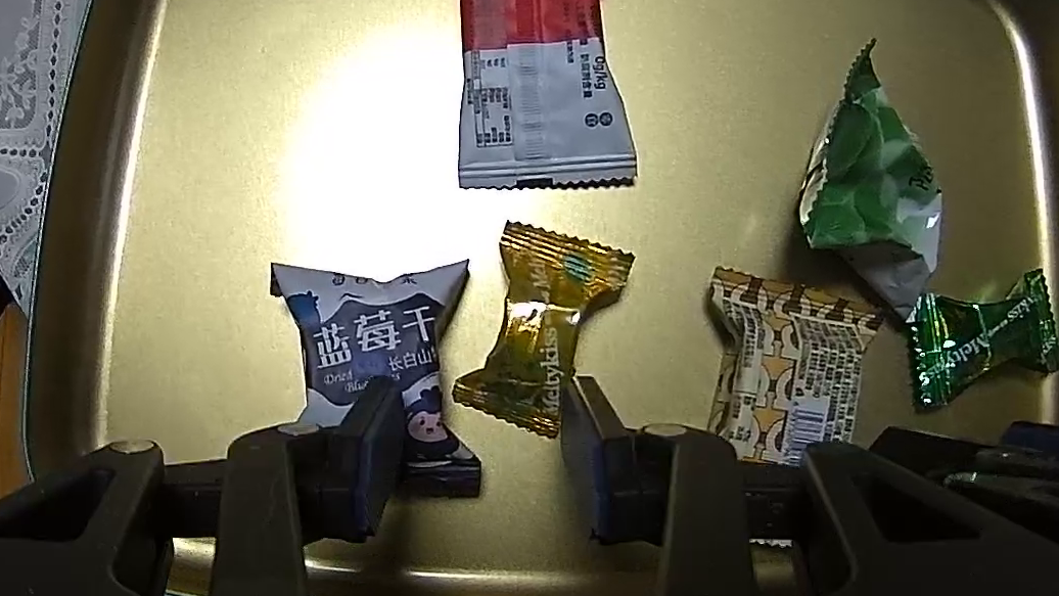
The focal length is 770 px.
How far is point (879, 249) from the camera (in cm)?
19.2
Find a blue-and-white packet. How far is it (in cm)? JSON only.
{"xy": [371, 338], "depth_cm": 17.7}
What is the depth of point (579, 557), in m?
0.191
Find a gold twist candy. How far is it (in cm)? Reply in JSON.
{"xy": [543, 333], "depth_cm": 18.6}
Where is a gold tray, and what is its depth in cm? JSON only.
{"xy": [91, 123], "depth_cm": 19.3}
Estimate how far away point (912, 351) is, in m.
0.200
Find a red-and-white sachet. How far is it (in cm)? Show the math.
Position in the image: (540, 61)
Edge pixels: (463, 65), (608, 61)
Size in the image = √((608 - 463)² + (65 - 61)²) = 145 px
Actual size ≈ 4.0 cm
Depth = focal length × actual size / size in the image = 770 × 4.0 / 145 = 21.2 cm
